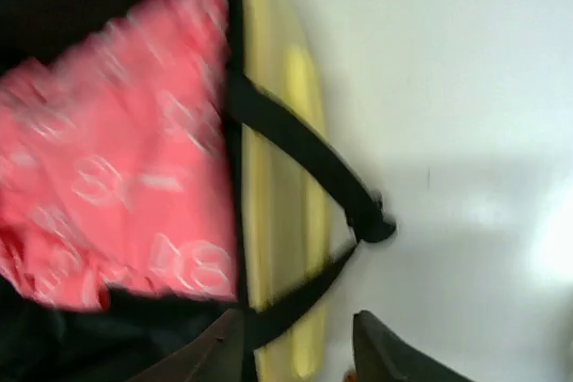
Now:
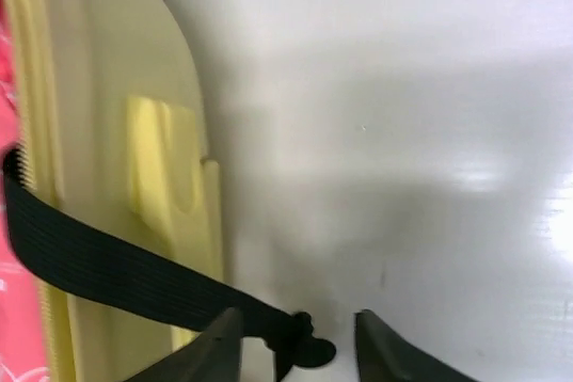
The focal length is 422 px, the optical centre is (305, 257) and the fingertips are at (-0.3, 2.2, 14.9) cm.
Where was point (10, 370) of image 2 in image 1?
[173, 245]
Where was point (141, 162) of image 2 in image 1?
[294, 79]
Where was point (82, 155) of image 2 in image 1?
[270, 69]
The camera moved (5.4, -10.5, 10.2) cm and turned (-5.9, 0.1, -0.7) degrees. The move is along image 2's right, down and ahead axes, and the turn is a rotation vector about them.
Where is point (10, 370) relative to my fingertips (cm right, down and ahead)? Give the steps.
Match in image 1: (173, 245)
Lens distortion: small
Without the rotation = (173, 245) rotated by (5.9, -0.1, 0.7) degrees = (171, 200)
Parallax in y = 200 − 370 = -170 px
Pixels from centre = 200 − 257 = -57 px
Depth = (focal length × move down − pixels from centre × move ahead) / parallax = (422 × (-10.5) − (-57) × 10.2) / (-170) = (-4431 − (-581.4)) / (-170) = -3849.6 / (-170) = 22.6 cm
Right of the camera ≈ -16.1 cm
Down from the camera ≈ 6.2 cm
From the fingertips = (right, down, depth) − fingertips = (-16.1, 6.2, 22.6) − (-0.3, 2.2, 14.9) = (-15.8, 4.0, 7.7) cm
Between the fingers? no
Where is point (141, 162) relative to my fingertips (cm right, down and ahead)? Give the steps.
Match in image 1: (294, 79)
Lens distortion: small
Without the rotation = (294, 79) rotated by (5.9, -0.1, 0.7) degrees = (295, 25)
Parallax in x = 295 − 141 = 154 px
Pixels from centre = 295 − 305 = -10 px
Depth = (focal length × move right − pixels from centre × move ahead) / parallax = (422 × 5.4 − (-10) × 10.2) / 154 = (2278.8 − (-102)) / 154 = 2380.8 / 154 = 15.5 cm
Right of the camera = (x − centre x) × depth / focal length = (141 − 305) × 15.5 / 422 = -6.0 cm
Down from the camera = (y − centre y) × depth / focal length = (162 − 257) × 15.5 / 422 = -3.5 cm
From the fingertips = (right, down, depth) − fingertips = (-6.0, -3.5, 15.5) − (-0.3, 2.2, 14.9) = (-5.7, -5.7, 0.6) cm
Between the fingers? no
